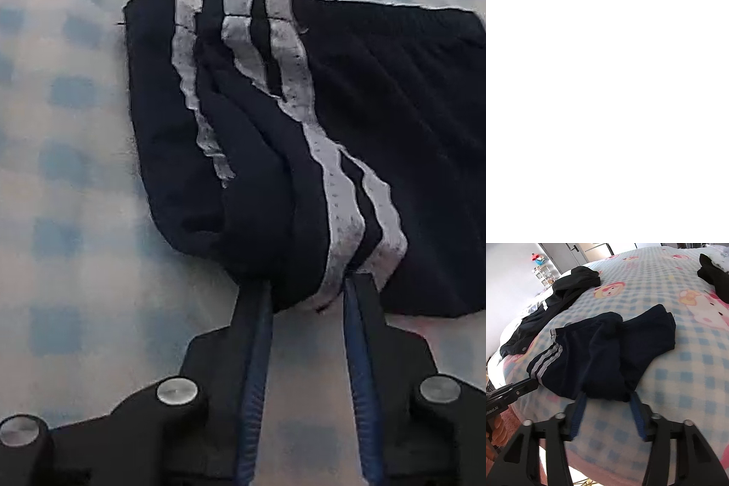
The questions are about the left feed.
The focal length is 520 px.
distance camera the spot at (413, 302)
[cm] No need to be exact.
16 cm or so.
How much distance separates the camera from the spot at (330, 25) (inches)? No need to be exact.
The spot at (330, 25) sits about 6 in away.
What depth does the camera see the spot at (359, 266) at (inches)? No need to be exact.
About 5 in.
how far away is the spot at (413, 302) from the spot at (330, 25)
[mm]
Roughly 96 mm in a straight line.
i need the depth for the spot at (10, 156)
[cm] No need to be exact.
Looks like 14 cm.
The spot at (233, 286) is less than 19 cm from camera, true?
yes
